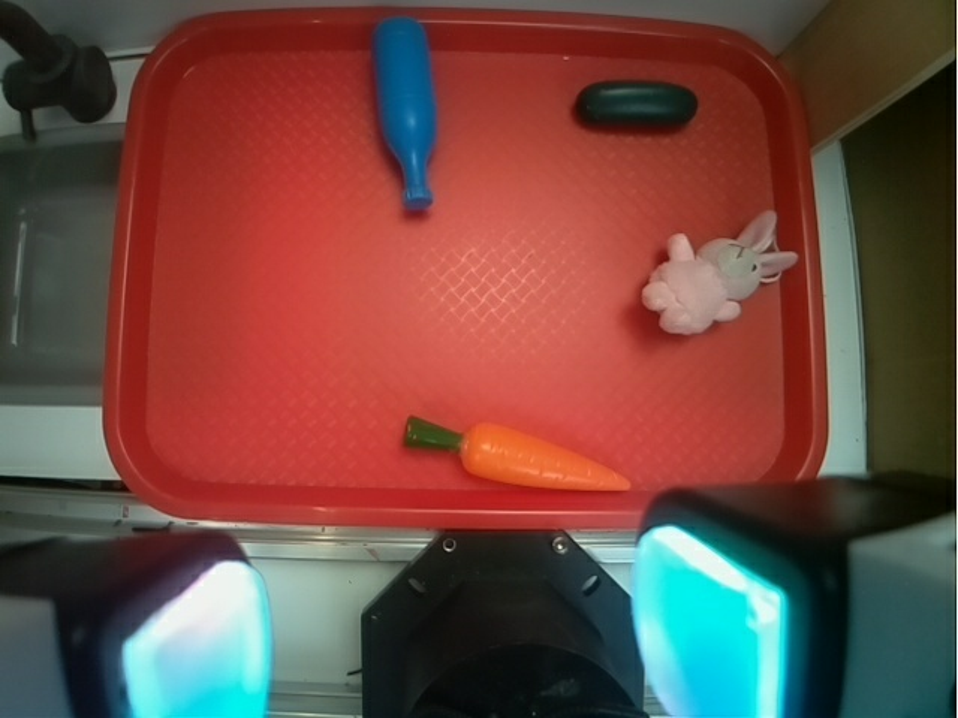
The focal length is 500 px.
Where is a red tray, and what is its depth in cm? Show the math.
Pixel: (148, 299)
Edge pixels: (112, 266), (818, 272)
Apparent size = √((818 − 112)² + (272 − 266)²) = 706 px
True size ≈ 41.0 cm
Depth = focal length × true size ÷ apparent size = 500 × 41.0 ÷ 706 = 29.0 cm
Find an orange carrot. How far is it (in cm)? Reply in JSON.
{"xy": [532, 455], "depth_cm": 26.5}
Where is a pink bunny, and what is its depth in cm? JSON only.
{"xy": [705, 280], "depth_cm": 25.6}
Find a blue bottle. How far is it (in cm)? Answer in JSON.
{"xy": [406, 102], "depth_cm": 27.3}
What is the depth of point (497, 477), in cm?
26.6
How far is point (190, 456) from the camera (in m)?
0.277
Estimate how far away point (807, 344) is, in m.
0.277
